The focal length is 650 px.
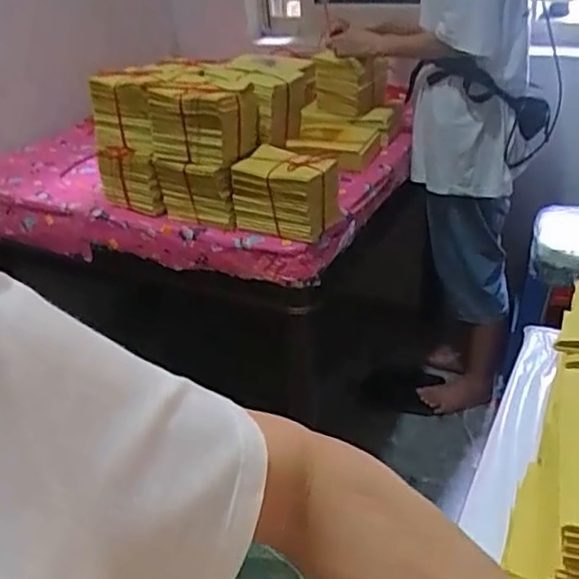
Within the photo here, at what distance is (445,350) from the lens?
215.1cm

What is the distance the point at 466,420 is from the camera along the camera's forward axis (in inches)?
76.05

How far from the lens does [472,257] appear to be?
174.0cm

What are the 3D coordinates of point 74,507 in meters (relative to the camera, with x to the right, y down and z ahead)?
(-0.070, 0.071, 0.215)

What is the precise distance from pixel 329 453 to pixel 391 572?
70 millimetres

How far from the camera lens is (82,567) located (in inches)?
8.37

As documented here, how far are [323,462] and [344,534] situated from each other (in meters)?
0.040

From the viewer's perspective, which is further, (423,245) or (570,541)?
(423,245)

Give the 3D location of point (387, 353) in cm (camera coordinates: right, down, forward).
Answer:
(34.7, 22.6, 230.2)

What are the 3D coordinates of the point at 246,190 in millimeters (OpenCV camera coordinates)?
(-80, -186, 1219)

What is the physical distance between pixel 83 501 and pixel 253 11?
2.322 metres

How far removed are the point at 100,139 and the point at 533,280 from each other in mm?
1128

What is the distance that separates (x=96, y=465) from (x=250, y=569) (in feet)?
4.602

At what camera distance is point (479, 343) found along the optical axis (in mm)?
2037

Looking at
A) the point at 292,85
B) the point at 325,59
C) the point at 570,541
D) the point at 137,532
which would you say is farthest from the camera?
the point at 325,59

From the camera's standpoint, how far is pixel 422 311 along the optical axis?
81.44 inches

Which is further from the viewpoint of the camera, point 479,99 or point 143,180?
point 479,99

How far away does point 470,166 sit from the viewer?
1.502 m

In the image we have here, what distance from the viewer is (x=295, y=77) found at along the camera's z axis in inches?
49.65

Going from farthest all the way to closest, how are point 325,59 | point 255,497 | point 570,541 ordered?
point 325,59 → point 570,541 → point 255,497

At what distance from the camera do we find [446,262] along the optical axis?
6.000 ft

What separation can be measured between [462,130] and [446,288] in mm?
572

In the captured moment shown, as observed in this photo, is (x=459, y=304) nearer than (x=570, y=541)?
No
